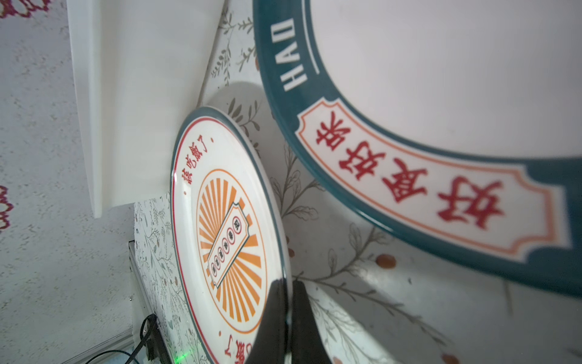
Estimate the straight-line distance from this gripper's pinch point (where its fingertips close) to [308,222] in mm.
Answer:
32

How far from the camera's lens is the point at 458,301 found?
6.6cm

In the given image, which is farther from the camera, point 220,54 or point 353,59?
point 220,54

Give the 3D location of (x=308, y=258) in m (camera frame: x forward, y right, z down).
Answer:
(0.108, 0.010, 0.041)

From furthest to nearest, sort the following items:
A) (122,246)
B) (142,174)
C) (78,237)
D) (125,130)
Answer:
1. (122,246)
2. (78,237)
3. (142,174)
4. (125,130)

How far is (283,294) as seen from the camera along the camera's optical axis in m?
0.08

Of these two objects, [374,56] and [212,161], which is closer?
[374,56]

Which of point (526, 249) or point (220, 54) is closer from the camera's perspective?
point (526, 249)

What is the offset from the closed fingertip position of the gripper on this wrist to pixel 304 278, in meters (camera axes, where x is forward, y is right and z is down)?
(0.017, 0.010, 0.002)

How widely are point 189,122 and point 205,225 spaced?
81mm

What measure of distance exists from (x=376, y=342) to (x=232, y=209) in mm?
105

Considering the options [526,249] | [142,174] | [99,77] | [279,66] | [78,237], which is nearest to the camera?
[526,249]

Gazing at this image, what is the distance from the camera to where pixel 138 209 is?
0.40 meters

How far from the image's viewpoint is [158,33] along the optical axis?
11.9 cm

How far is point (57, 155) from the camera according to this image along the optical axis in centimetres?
37.9

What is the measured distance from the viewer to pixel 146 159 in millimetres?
173

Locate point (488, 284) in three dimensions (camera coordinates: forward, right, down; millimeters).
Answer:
(61, 60, 30)

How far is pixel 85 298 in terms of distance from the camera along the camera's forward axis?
48.6 cm

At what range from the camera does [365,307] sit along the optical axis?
3.48 inches

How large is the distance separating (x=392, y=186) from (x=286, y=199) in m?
0.06

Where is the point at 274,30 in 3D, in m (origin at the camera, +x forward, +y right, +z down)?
(0.092, -0.007, -0.062)

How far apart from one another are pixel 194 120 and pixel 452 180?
0.15 meters

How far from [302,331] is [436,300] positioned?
0.05 m

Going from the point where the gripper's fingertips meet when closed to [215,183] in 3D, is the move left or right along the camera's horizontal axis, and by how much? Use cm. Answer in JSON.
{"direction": "left", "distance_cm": 5.5}

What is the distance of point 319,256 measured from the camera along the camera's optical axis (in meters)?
0.10

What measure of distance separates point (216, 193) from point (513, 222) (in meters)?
0.15

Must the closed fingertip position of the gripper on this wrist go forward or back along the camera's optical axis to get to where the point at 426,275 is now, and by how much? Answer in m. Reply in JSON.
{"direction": "back", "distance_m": 0.022}
